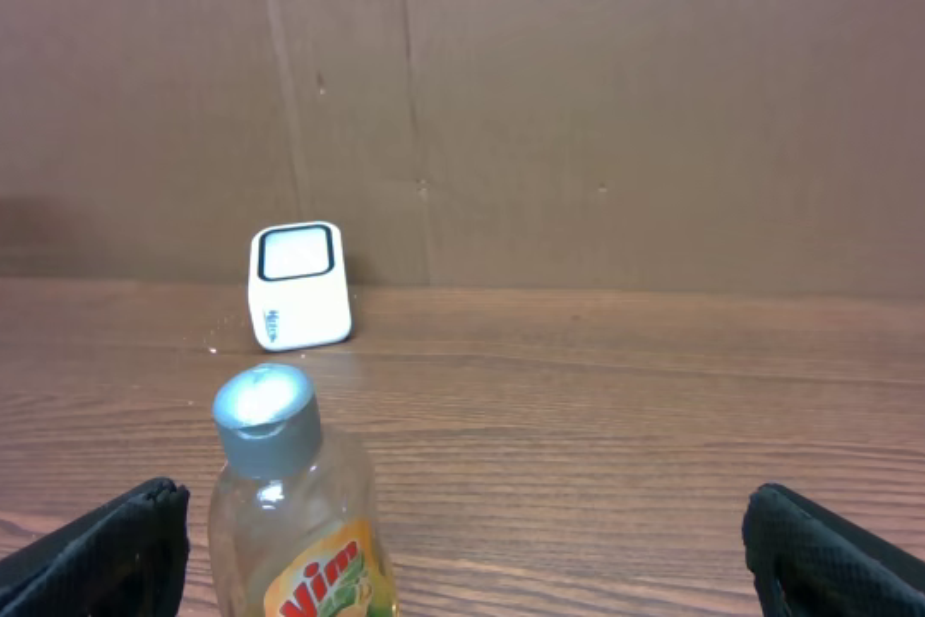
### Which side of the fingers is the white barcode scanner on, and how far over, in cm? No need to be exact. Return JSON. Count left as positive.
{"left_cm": 17}

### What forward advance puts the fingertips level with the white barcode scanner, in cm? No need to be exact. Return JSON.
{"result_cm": 39}

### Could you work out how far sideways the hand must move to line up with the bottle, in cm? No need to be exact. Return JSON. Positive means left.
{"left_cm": 6}

